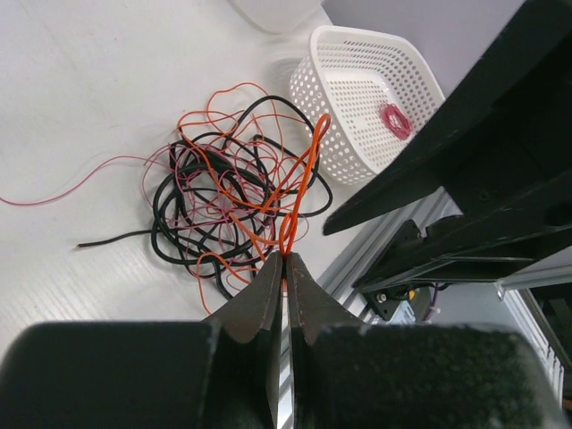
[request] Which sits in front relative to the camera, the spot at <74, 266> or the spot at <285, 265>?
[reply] the spot at <285, 265>
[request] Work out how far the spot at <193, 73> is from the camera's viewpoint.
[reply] ~42.7cm
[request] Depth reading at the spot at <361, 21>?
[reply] ~70.9cm
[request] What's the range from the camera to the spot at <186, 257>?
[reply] ~34.7cm
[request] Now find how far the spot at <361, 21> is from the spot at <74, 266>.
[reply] ~69.3cm
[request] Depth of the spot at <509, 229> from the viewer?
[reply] ~13.1cm
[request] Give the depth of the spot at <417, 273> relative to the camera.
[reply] ~16.0cm
